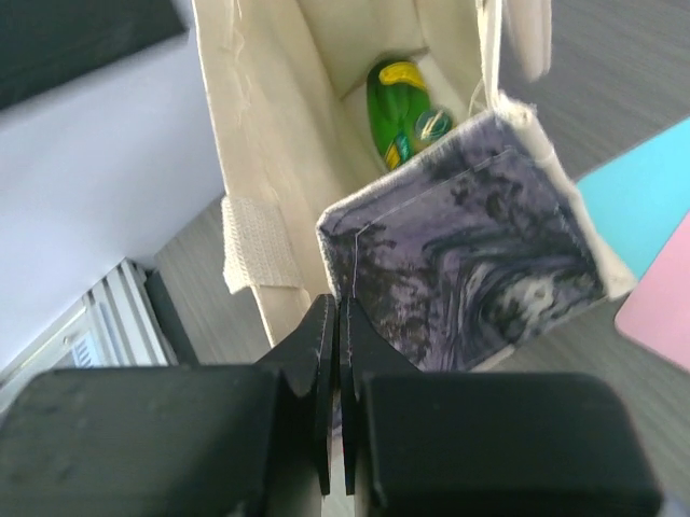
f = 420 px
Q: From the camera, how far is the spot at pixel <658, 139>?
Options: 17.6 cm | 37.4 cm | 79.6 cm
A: 37.4 cm
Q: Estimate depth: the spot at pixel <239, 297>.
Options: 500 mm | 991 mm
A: 500 mm
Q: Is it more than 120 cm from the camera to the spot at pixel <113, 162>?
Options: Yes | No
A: No
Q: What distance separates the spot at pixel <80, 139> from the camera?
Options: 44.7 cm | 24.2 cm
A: 44.7 cm
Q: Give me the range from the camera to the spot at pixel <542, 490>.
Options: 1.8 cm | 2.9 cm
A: 2.9 cm
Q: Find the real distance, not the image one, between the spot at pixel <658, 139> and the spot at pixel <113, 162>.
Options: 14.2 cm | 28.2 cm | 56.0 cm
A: 56.0 cm
